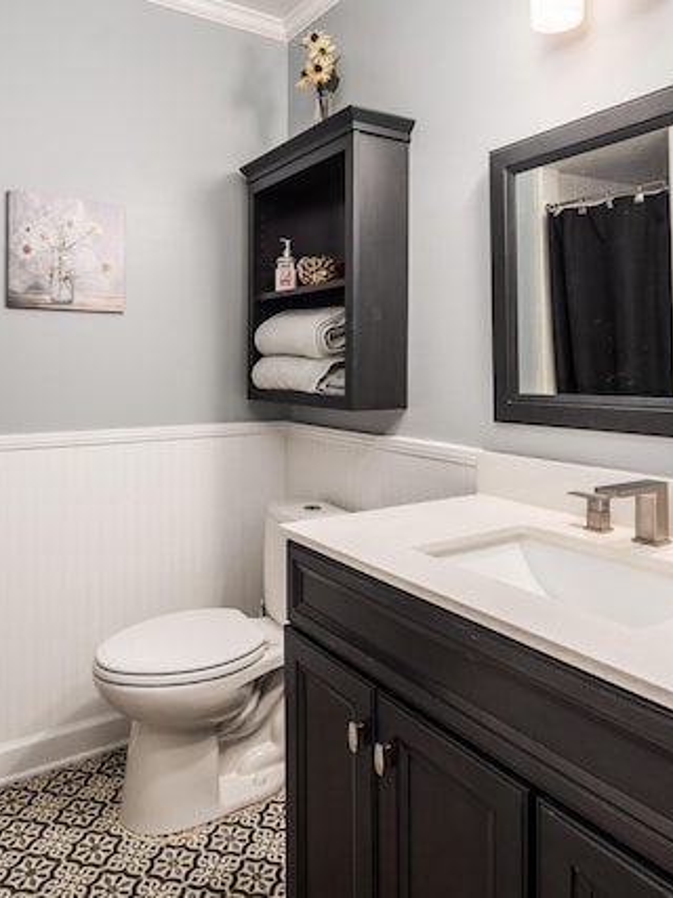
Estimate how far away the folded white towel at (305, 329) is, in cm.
212.9
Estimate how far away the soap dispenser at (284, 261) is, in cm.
232.0
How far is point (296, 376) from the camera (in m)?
2.139
